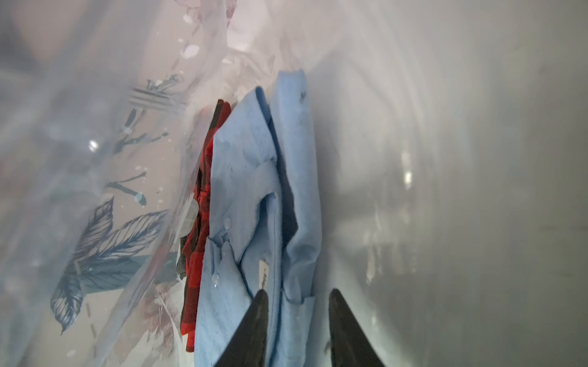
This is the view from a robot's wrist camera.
**Question:** to reach the shirt @ (247,196) do the jaws go right? Write 1 for yes and 0 for no.
**Answer:** 0

**Question:** Project the fingertip-to-shirt @ (247,196) vector onto the approach axis: how long is it? A rough figure will do. Spell it out.
**Answer:** Seven centimetres.

**Question:** quick one: wrist camera frame, up or down for the fingers to point at the shirt @ (247,196)
**Answer:** Up.

